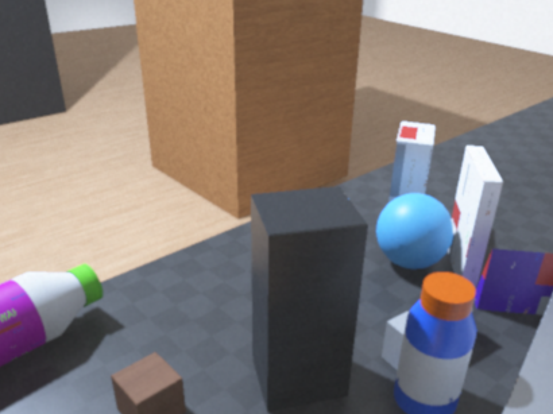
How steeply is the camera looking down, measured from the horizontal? 29°.
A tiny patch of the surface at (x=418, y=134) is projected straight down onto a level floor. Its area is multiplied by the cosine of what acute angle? 0°.
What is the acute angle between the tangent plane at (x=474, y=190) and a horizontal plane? 89°.
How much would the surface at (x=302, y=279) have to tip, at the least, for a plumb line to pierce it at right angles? 90°.
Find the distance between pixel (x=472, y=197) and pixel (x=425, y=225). 4.4 centimeters.
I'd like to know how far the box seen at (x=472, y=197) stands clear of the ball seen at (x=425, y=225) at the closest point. 0.5 centimeters.
